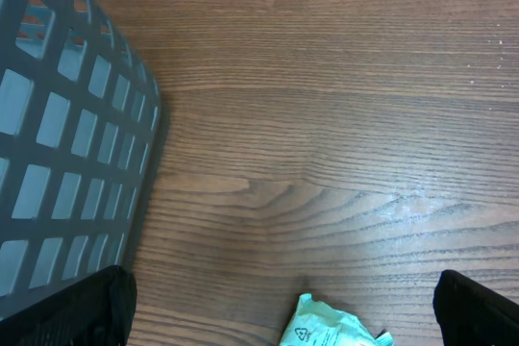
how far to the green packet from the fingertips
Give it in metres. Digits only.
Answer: 0.162
